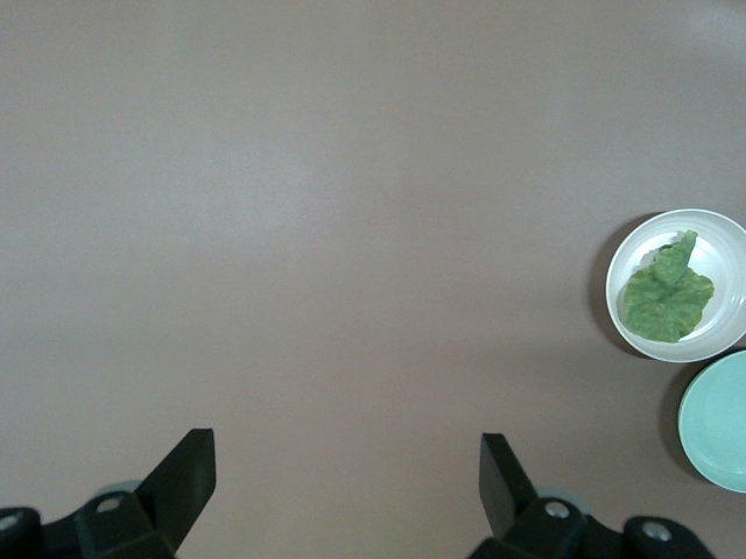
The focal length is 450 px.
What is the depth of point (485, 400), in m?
0.629
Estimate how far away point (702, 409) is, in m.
0.601
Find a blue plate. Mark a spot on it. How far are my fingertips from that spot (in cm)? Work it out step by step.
Where the fingertips would meet: pixel (348, 455), depth ≈ 16.4 cm
Blue plate: pixel (713, 404), depth ≈ 60.0 cm
Forward = object depth - fingertip depth = 60.0 - 16.4 = 43.6 cm
Right of the fingertips ≈ 46.3 cm
Down from the fingertips ≈ 9.9 cm
Total distance = sqrt(forward^2 + right^2 + down^2) = sqrt(43.6^2 + 46.3^2 + 9.9^2) = 64.4 cm
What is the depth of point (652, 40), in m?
0.569
